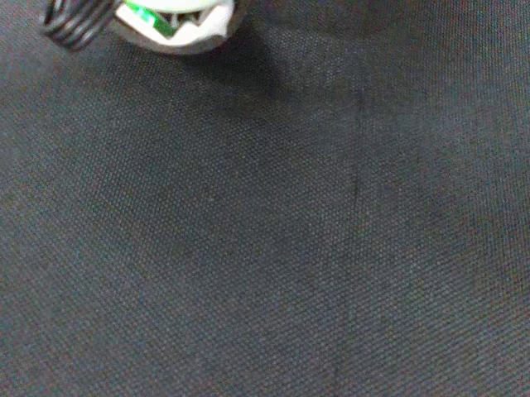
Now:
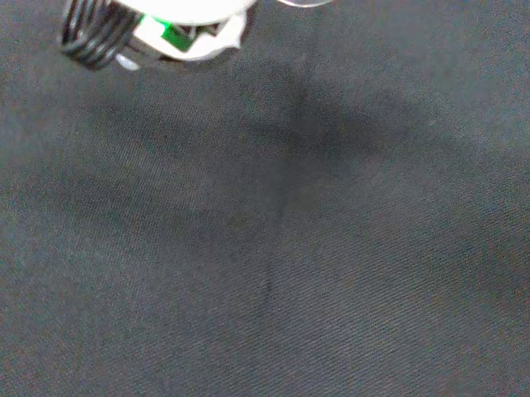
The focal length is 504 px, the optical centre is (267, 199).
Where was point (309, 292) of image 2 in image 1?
[413, 195]
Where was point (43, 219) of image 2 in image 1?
[71, 117]
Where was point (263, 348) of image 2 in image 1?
[358, 265]
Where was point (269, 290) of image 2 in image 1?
[359, 194]
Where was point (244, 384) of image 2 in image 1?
[336, 309]
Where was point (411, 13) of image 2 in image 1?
out of view
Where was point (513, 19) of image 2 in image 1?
out of view
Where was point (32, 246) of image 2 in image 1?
[58, 148]
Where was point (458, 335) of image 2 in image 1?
out of view
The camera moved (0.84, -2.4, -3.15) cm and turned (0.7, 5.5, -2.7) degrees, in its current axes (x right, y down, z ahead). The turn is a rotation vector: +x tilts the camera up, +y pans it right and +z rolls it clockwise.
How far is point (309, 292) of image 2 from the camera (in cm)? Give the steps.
In image 1: (413, 195)
Lens distortion: small
Corrected for the turn = (413, 195) rotated by (-0.7, -5.5, 2.7) degrees = (362, 207)
Disparity in y = 207 − 292 = -85 px
Pixels from centre = 207 − 199 = 8 px
Depth = (focal length × move down − pixels from centre × move ahead) / disparity = (504 × (-2.4) − 8 × (-3.15)) / (-85) = (-1209.6 − (-25.2)) / (-85) = -1184.4 / (-85) = 13.9 cm
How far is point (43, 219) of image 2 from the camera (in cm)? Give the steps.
In image 1: (71, 117)
Lens distortion: small
Corrected for the turn = (71, 117) rotated by (-0.7, -5.5, 2.7) degrees = (18, 109)
Disparity in y = 109 − 219 = -110 px
Pixels from centre = 109 − 199 = -90 px
Depth = (focal length × move down − pixels from centre × move ahead) / disparity = (504 × (-2.4) − (-90) × (-3.15)) / (-110) = (-1209.6 − 283.5) / (-110) = -1493.1 / (-110) = 13.6 cm
